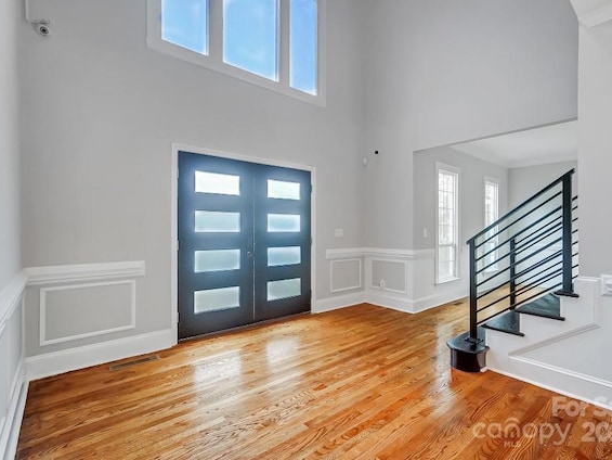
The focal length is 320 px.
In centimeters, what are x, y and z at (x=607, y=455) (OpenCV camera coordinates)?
(165, 123, 172)

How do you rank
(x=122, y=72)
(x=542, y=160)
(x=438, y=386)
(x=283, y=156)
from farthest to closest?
1. (x=542, y=160)
2. (x=283, y=156)
3. (x=122, y=72)
4. (x=438, y=386)

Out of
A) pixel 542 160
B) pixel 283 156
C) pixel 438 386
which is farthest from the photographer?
pixel 542 160

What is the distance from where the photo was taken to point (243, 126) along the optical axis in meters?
3.98

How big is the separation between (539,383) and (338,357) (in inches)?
64.6

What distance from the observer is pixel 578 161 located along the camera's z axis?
2.30 meters

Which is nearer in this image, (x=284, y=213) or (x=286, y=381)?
(x=286, y=381)

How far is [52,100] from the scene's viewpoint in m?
2.84

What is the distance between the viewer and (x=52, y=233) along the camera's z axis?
9.32 ft

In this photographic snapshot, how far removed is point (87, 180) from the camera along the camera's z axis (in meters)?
2.99

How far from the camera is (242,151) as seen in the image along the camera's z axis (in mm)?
3970

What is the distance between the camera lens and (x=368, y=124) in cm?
520

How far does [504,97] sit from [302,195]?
273 centimetres

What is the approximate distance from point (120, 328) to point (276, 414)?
1879mm

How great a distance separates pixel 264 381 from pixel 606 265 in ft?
8.63

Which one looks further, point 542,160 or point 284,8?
point 542,160

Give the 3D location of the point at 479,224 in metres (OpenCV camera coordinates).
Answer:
(3.39, -0.12, 6.21)

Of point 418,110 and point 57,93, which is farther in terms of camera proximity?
point 418,110

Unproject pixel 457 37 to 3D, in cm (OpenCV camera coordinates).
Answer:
(194, -246, 408)

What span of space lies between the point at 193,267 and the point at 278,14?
3503mm

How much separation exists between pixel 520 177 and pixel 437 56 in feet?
13.8

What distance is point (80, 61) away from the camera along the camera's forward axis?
2963mm

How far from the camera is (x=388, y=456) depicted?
5.71ft
